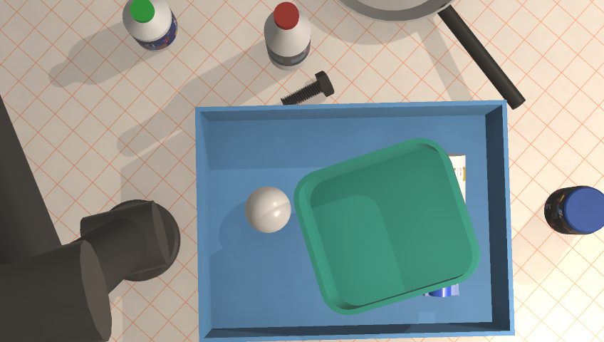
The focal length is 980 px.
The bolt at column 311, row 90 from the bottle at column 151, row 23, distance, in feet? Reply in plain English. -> Best guess: 0.8 ft.
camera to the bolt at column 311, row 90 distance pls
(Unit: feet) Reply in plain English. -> Its depth is about 4.4 ft.
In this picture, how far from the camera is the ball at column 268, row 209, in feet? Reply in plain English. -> Roughly 4.3 ft from the viewpoint.
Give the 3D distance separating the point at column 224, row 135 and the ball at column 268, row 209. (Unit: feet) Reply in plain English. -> ~0.5 ft
